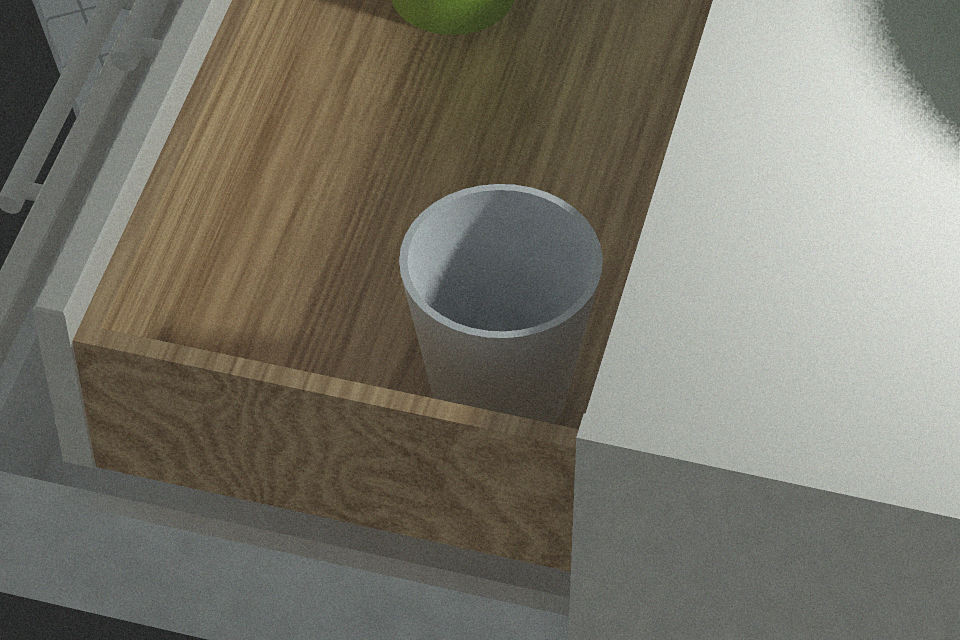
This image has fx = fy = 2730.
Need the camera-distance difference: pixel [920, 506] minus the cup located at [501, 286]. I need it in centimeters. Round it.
-15cm
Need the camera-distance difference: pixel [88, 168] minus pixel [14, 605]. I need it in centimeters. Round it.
-107cm
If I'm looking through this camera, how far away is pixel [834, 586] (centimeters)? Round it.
92cm
